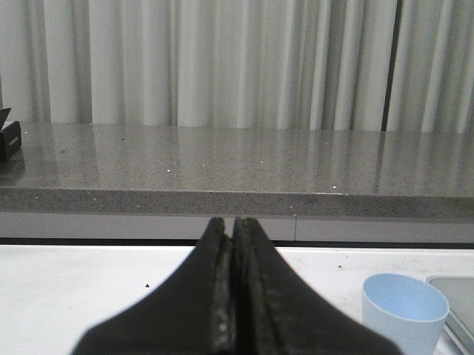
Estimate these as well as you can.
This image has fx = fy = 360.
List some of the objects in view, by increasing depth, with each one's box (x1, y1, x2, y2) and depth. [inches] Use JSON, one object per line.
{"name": "light blue cup", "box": [363, 274, 450, 355], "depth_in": 15.0}
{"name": "black box", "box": [0, 108, 21, 160], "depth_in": 29.8}
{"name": "gray vertical blind", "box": [0, 0, 474, 132], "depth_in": 46.4}

